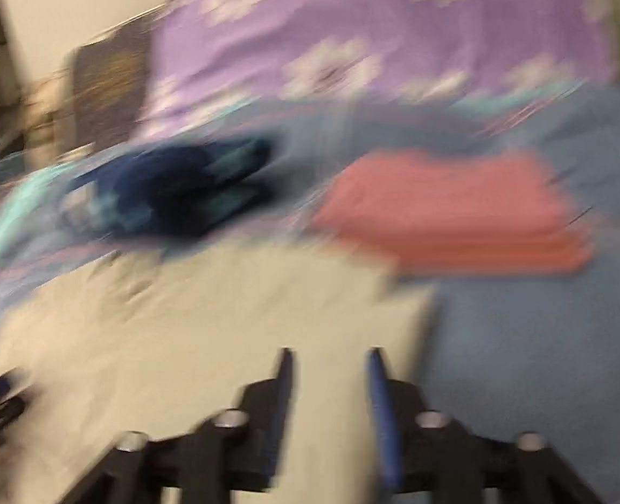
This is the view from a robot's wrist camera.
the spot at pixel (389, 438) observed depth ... 71 mm
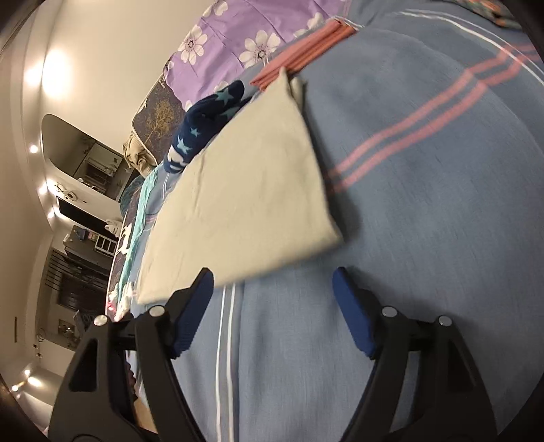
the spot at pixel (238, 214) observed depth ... 194 mm
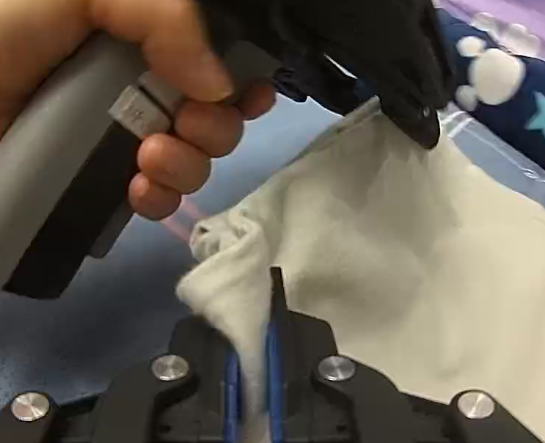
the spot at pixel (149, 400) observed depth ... 74 mm
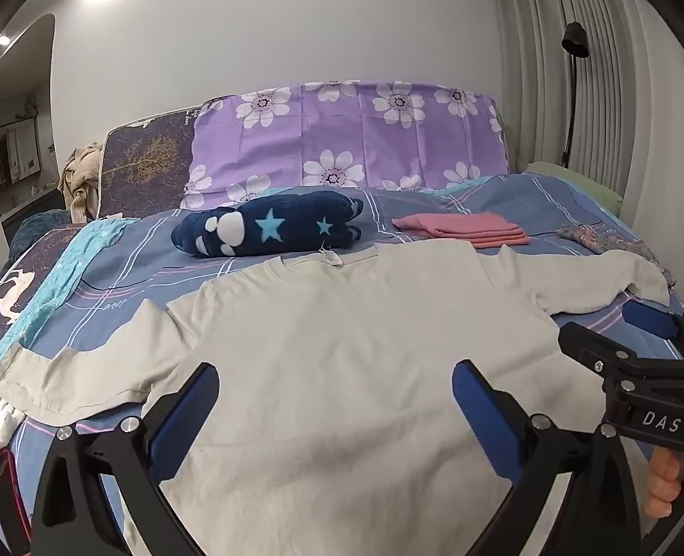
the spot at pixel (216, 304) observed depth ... 347 mm
